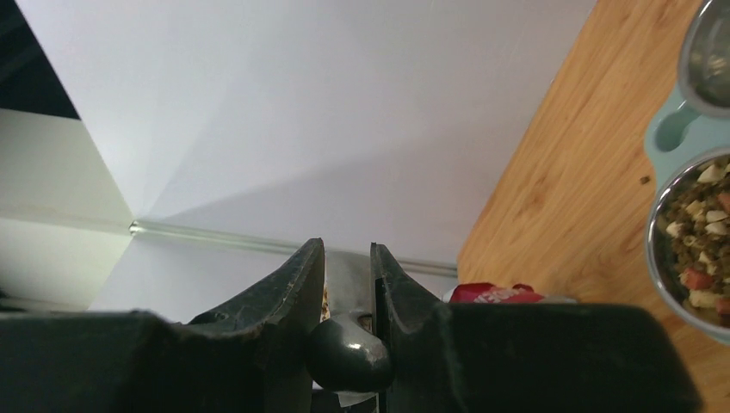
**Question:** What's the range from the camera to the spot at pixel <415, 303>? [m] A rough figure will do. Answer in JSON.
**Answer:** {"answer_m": 0.08}

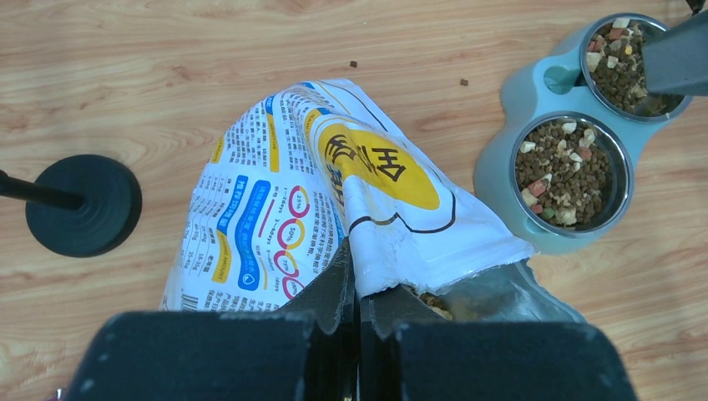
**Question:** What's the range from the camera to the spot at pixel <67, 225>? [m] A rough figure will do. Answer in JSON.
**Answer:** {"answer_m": 0.36}

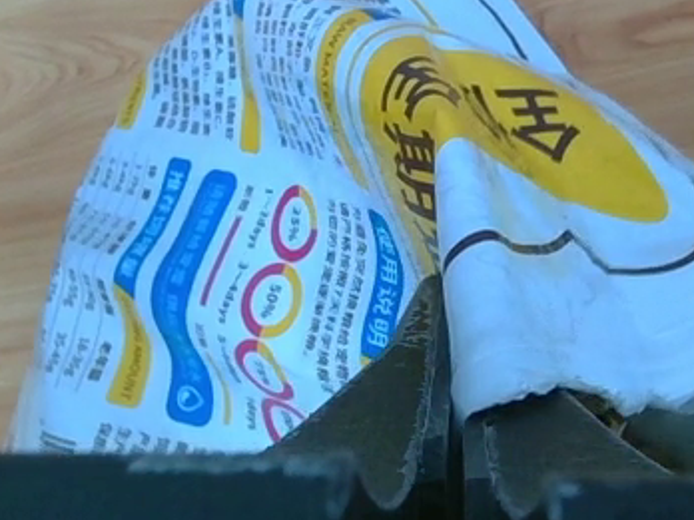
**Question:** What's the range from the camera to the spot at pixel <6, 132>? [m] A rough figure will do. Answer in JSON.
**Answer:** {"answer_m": 0.43}

